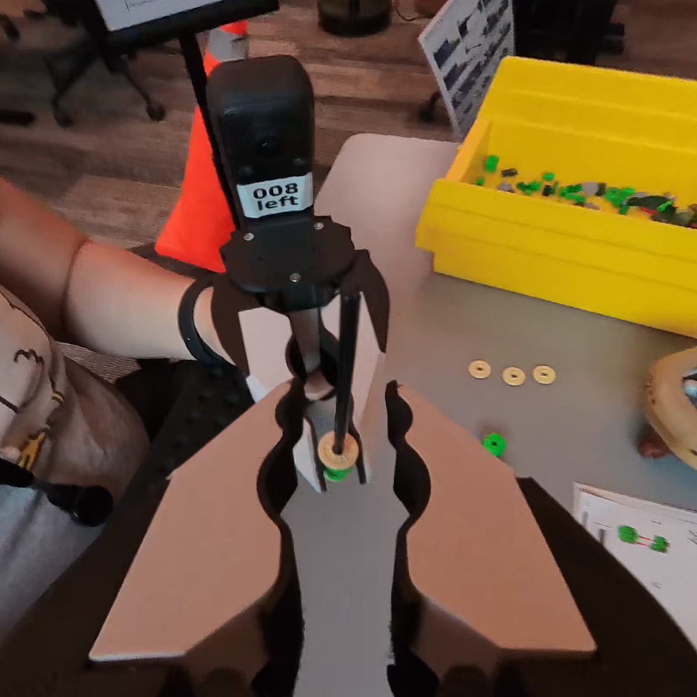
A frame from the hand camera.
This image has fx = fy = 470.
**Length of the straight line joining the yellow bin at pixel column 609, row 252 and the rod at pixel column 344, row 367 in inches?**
12.0

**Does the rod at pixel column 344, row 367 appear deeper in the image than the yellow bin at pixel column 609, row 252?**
No

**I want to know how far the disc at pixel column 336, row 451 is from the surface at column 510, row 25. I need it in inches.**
63.5

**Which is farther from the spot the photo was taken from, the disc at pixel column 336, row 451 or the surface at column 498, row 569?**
disc at pixel column 336, row 451

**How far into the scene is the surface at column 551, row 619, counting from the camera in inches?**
2.4

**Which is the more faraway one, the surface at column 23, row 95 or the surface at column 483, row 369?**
surface at column 23, row 95

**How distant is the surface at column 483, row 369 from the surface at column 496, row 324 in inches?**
2.1

